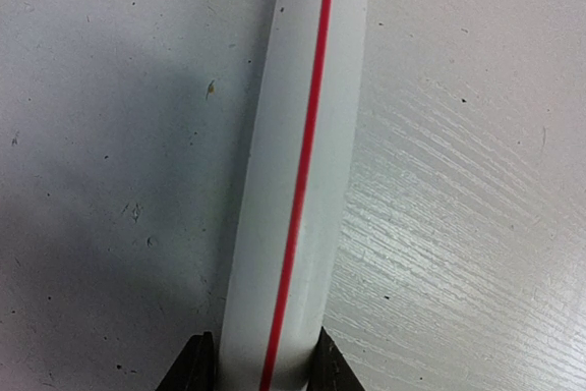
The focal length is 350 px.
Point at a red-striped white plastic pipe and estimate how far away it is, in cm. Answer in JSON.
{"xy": [304, 129], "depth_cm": 8.9}
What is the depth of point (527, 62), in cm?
9.6
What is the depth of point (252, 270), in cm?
8.8
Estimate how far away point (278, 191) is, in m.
0.089
